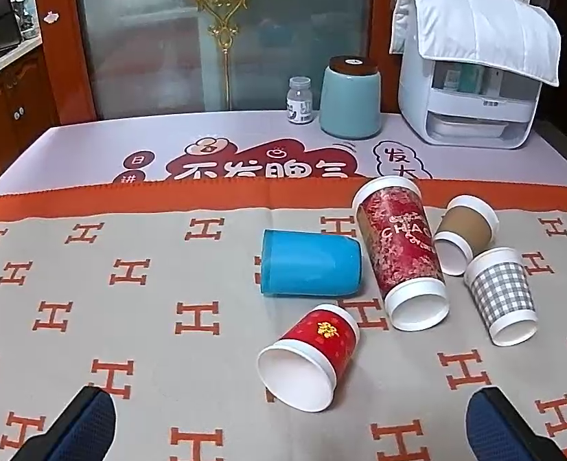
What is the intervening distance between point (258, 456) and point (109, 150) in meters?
0.63

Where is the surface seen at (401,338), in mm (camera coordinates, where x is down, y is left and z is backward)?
(109, -122, -413)

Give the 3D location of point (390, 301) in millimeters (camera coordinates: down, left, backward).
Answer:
(68, -104, -398)

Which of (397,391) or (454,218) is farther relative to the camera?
(454,218)

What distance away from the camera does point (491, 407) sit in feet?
0.30

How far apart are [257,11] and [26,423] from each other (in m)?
0.81

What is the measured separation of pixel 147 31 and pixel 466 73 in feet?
2.11

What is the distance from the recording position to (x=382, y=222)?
0.46 m

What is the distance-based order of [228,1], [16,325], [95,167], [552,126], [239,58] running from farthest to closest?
[552,126] > [239,58] > [228,1] > [95,167] > [16,325]

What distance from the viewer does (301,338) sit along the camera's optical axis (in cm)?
33.7

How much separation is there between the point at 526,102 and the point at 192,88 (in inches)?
27.44

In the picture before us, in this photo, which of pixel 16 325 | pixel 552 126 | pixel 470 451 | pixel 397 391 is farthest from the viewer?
pixel 552 126

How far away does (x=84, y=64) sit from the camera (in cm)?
80.5

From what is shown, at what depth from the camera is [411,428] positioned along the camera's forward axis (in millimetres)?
333

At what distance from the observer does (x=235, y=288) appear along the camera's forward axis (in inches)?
18.36

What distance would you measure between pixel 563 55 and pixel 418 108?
2.93m

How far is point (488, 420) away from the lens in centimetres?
9.1

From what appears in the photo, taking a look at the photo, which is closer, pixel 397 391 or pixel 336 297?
pixel 397 391

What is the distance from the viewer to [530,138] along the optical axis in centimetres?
83.5

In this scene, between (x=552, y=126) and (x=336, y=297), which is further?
(x=552, y=126)

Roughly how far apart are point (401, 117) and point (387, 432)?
69.5 cm

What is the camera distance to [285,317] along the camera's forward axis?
0.43 metres

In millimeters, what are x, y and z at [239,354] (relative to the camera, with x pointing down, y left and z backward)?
(120, 43, -396)
